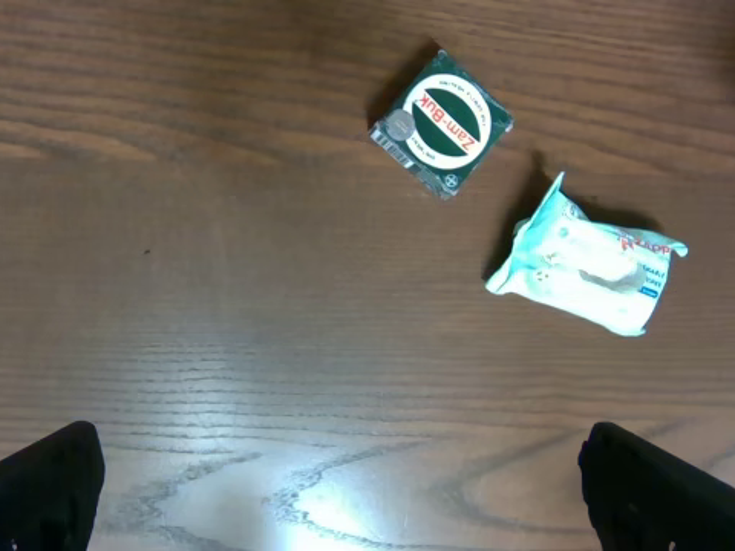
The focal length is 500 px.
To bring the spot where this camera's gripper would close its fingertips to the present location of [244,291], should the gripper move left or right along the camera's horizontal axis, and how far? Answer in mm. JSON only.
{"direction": "left", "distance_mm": 70}

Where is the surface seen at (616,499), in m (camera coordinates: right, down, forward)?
(0.041, 0.037, 0.084)

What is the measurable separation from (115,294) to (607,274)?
30.2 centimetres

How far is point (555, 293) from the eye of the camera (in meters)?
0.322

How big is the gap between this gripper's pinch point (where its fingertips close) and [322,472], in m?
0.247

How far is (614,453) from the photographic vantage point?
3.36 inches

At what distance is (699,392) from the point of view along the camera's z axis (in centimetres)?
38.0

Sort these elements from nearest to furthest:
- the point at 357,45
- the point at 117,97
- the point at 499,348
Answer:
the point at 117,97 → the point at 357,45 → the point at 499,348

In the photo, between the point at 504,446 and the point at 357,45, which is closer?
the point at 357,45

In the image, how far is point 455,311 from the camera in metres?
0.335

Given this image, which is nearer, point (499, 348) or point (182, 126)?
point (182, 126)

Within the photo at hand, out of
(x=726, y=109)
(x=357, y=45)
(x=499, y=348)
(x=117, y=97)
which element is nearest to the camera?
(x=117, y=97)

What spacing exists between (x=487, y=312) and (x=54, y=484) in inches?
11.52

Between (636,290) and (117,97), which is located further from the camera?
(636,290)

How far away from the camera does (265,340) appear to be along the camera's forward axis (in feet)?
1.014

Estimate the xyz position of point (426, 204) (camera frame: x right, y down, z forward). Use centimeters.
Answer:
(3.8, -4.6, 32.7)

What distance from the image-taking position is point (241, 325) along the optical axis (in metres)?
0.305

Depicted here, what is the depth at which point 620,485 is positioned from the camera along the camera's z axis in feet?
0.270

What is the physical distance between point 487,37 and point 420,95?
0.077 m

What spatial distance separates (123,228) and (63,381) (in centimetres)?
9.8

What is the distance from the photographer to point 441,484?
0.340 meters

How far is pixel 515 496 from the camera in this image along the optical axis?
353mm

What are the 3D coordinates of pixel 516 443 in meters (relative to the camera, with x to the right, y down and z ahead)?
(0.103, 0.116, 0.351)

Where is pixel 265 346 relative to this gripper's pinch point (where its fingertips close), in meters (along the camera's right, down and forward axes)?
(-0.058, 0.011, 0.214)

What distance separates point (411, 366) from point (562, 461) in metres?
0.134

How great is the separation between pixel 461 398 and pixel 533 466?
75 millimetres

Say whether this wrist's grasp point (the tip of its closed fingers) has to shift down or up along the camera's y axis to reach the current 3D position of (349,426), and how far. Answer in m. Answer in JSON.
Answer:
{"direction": "down", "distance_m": 0.064}
